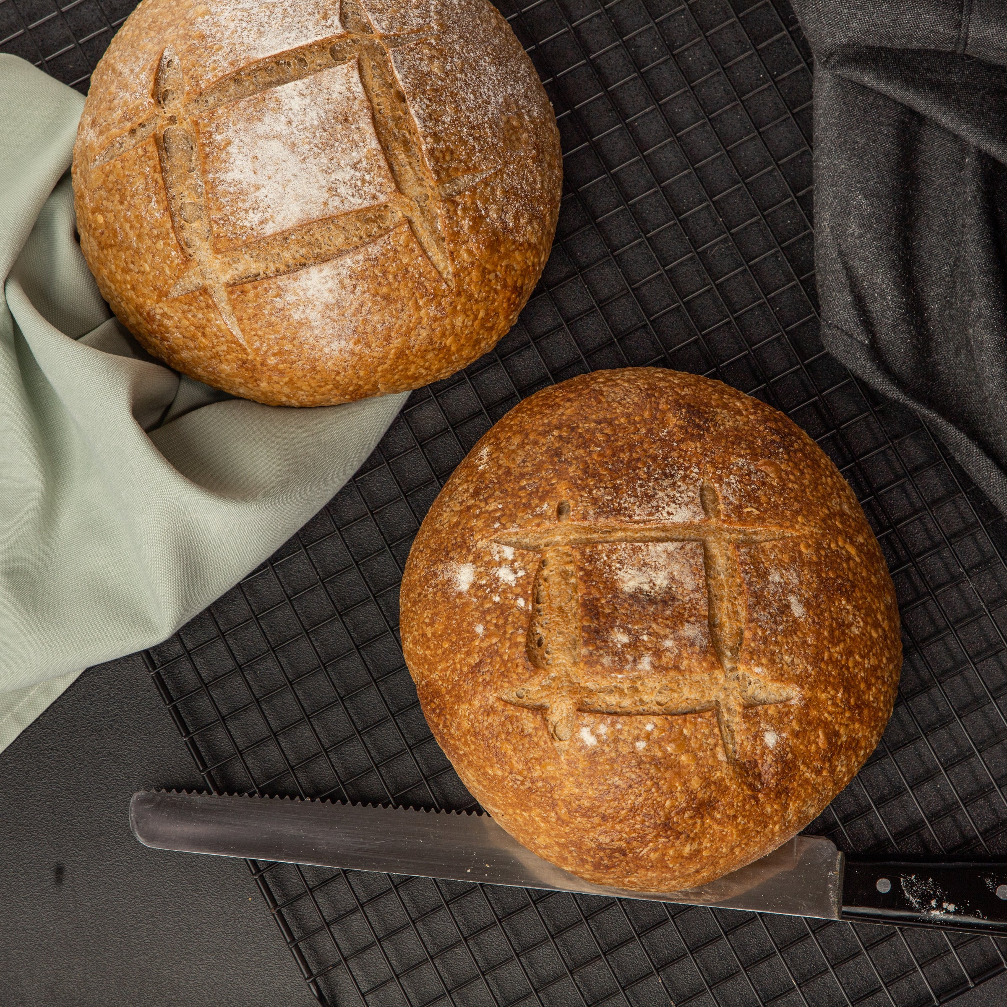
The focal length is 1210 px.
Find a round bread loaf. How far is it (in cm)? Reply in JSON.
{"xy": [650, 625], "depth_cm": 38.7}
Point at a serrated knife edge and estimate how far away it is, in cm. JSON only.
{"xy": [452, 851], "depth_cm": 45.6}
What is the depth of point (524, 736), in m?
0.392
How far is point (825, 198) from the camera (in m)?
0.433
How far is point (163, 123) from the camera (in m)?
0.393
